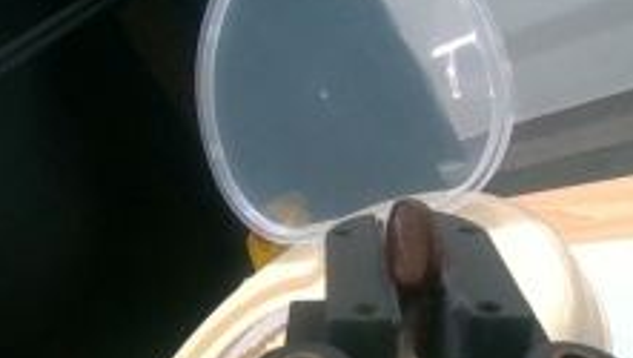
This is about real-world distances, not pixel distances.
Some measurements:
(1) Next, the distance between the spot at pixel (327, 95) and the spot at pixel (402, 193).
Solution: ~0.052 meters
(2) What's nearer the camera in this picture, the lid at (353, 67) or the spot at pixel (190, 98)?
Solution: It looks like the lid at (353, 67) is nearer.
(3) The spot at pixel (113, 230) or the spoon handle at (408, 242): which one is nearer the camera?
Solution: The spoon handle at (408, 242) is nearer the lens.
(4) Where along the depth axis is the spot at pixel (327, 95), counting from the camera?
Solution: Depth: 0.265 meters.
